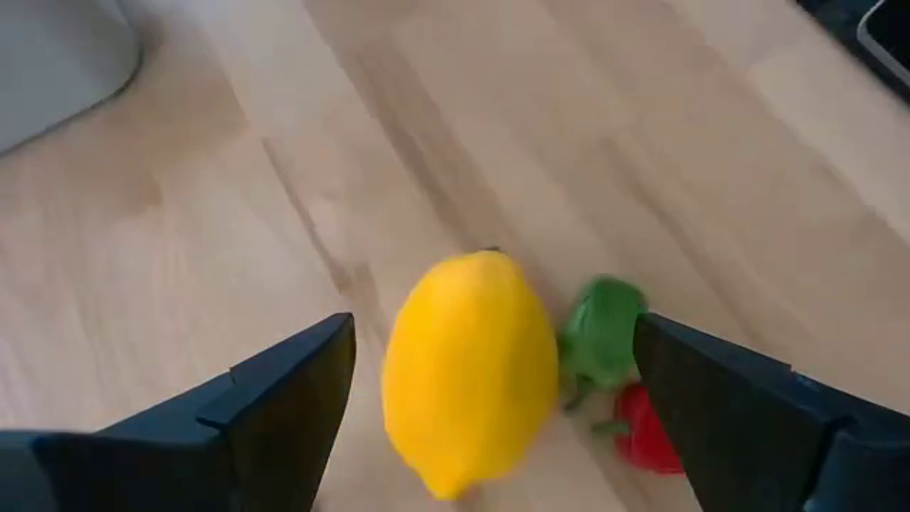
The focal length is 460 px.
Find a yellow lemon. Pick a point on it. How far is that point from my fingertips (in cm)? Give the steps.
Where the fingertips would meet: at (501, 342), depth ≈ 11.0 cm
Yellow lemon: at (469, 370), depth ≈ 11.7 cm
Forward = object depth − fingertip depth = 11.7 − 11.0 = 0.7 cm
Right of the fingertips ≈ -0.7 cm
Down from the fingertips ≈ 0.9 cm
Straight-line distance = √(forward² + right² + down²) = √(0.7² + (-0.7)² + 0.9²) = 1.3 cm
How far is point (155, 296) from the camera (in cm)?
18.0
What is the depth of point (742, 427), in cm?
7.5
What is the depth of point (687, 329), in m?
0.09
